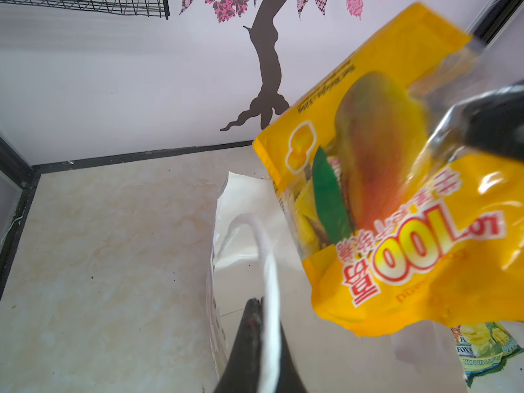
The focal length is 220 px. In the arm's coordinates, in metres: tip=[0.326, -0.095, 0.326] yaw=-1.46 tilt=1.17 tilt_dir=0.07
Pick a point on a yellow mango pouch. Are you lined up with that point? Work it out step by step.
Yellow mango pouch: at (399, 217)
Spot straight below the gripper: (236, 365)
Gap right in the picture ≈ 0.074 m
Gap up in the picture ≈ 0.041 m
Picture right, in the arm's axes = (cos(yaw), sin(yaw)) = (cos(-1.46), sin(-1.46)) = (0.111, -0.994)
Picture up, in the arm's axes = (-sin(yaw), cos(yaw)) = (0.994, 0.111)
Move = gap right · picture right + gap up · picture up = 0.074 · (0.111, -0.994) + 0.041 · (0.994, 0.111) = (0.049, -0.069) m
New position = tip + move = (0.326, -0.095) + (0.049, -0.069) = (0.375, -0.164) m
Length of the move = √(0.049² + (-0.069)²) = 0.085 m
Lined up (within 0.02 m)? 0.085 ≥ 0.02, so no
